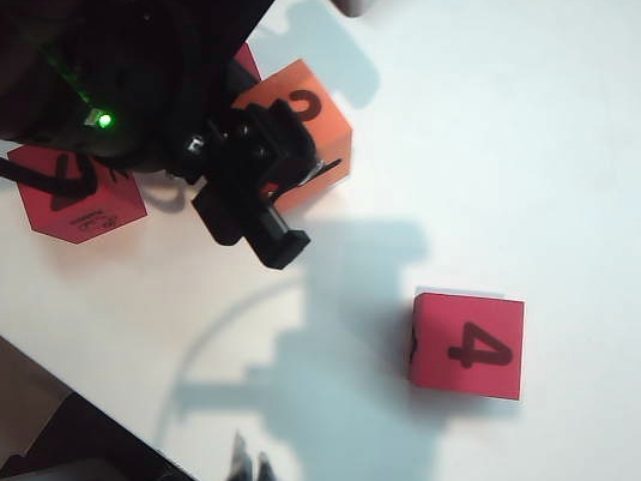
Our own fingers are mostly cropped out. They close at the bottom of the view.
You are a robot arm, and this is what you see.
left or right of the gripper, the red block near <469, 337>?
Right
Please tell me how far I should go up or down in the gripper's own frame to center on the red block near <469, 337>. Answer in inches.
Down by 3.8 inches
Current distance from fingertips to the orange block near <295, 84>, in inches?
Roughly 9.1 inches
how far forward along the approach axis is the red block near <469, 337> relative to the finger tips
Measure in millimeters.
Roughly 157 millimeters
